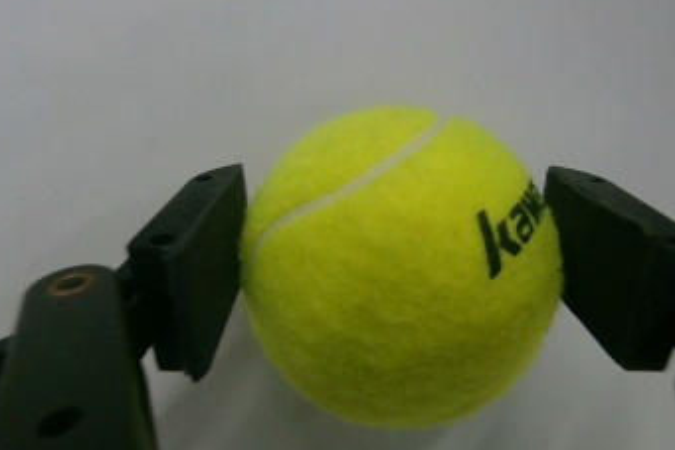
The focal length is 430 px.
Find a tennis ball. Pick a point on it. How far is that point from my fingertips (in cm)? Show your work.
Where the fingertips would meet: at (384, 213), depth ≈ 10.8 cm
Tennis ball: at (402, 258), depth ≈ 6.1 cm
Forward = object depth − fingertip depth = 6.1 − 10.8 = -4.7 cm
Right of the fingertips ≈ 0.0 cm
Down from the fingertips ≈ 0.8 cm
Distance = √(forward² + right² + down²) = √((-4.7)² + 0.0² + 0.8²) = 4.8 cm
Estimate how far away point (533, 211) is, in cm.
7.0
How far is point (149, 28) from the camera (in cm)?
13.9
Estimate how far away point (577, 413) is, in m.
0.124
